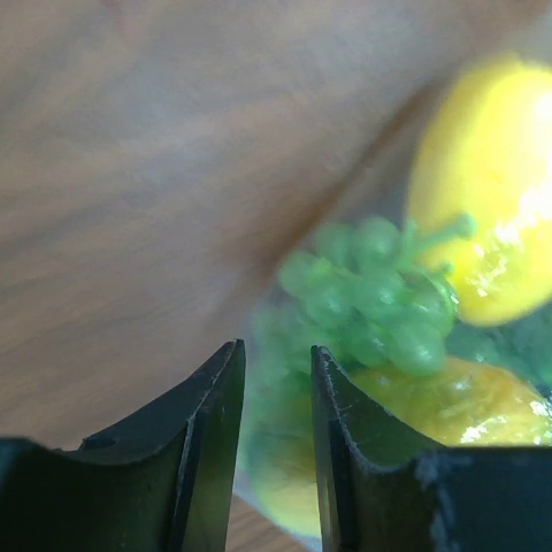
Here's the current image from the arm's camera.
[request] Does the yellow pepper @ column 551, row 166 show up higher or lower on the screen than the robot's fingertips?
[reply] The yellow pepper @ column 551, row 166 is higher in the frame.
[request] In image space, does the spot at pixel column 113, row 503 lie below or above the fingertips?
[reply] In the image, the spot at pixel column 113, row 503 is below the fingertips.
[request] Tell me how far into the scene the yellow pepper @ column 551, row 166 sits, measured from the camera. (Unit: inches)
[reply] 5.2 inches.
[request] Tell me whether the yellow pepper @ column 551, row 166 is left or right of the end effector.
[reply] For the yellow pepper @ column 551, row 166, it's right.
